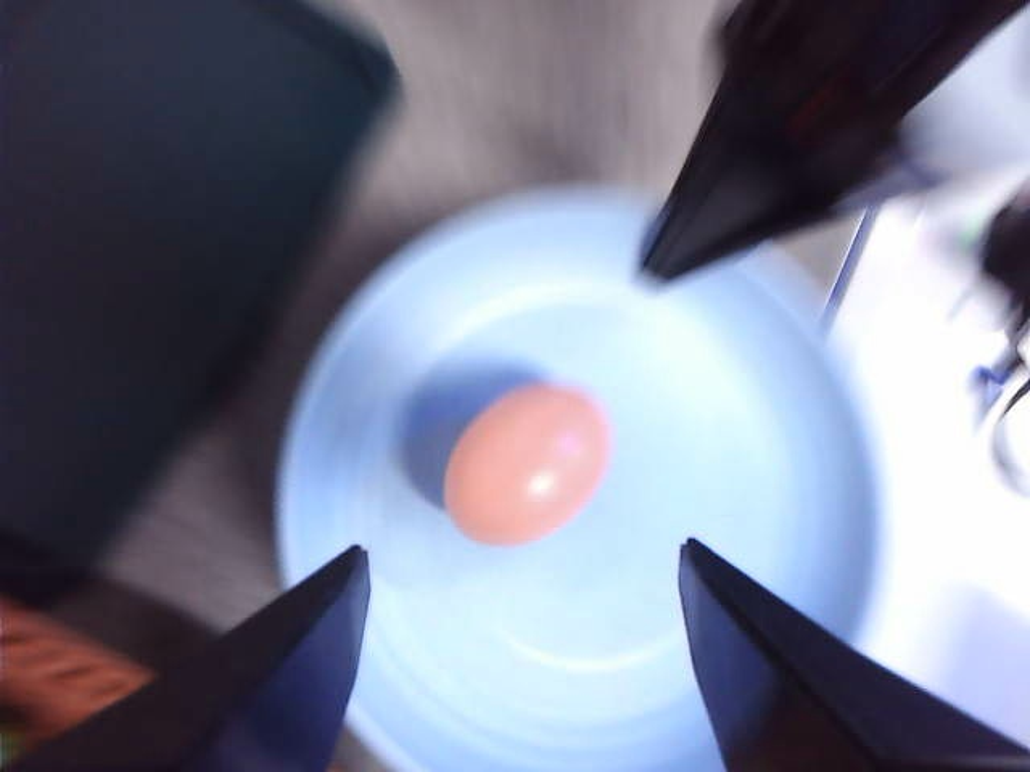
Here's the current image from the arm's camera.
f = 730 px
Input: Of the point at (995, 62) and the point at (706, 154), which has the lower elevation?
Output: The point at (706, 154)
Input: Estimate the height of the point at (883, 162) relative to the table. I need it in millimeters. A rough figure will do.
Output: Approximately 171 mm
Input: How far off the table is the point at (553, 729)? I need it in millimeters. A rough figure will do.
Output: Approximately 20 mm
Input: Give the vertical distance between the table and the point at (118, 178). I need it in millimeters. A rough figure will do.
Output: Approximately 0 mm
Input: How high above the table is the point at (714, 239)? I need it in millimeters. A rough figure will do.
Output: Approximately 130 mm
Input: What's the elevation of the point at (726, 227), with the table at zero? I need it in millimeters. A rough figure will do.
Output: Approximately 135 mm
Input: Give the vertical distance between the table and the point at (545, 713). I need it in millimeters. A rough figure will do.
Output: Approximately 18 mm
